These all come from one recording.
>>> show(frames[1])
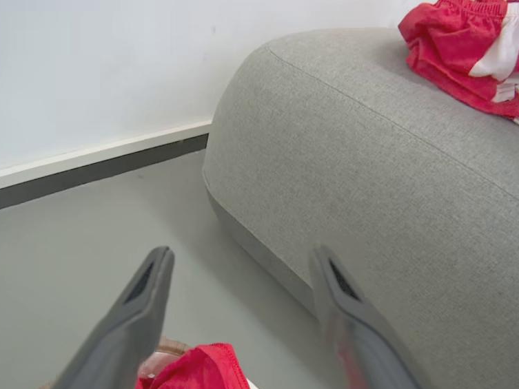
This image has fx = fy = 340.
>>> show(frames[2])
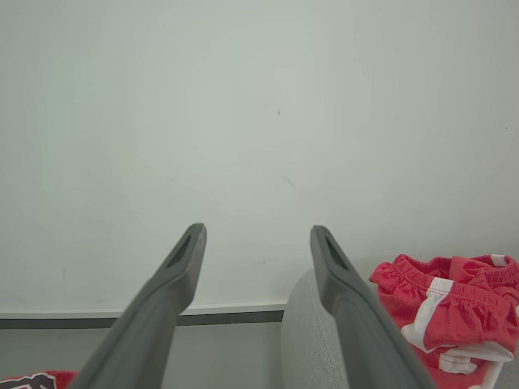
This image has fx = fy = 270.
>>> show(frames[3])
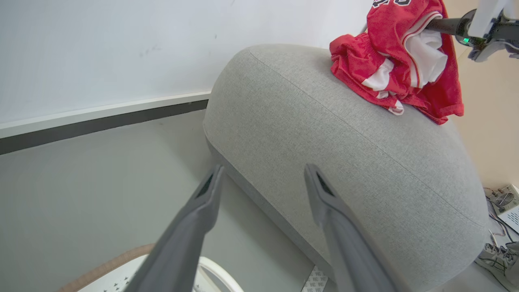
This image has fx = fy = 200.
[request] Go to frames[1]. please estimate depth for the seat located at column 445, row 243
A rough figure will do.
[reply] 316 mm.
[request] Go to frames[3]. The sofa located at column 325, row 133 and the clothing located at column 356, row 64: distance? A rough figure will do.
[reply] 133 mm.
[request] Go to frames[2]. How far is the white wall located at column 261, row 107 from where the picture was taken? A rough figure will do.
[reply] 606 mm.
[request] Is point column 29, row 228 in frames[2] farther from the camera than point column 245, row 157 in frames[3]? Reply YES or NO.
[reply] YES.
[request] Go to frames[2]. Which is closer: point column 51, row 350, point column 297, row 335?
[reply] Point column 297, row 335.
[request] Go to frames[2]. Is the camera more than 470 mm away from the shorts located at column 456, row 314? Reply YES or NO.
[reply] NO.
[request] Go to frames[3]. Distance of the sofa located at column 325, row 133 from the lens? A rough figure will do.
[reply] 313 mm.
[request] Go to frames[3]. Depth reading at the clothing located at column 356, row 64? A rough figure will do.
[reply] 328 mm.
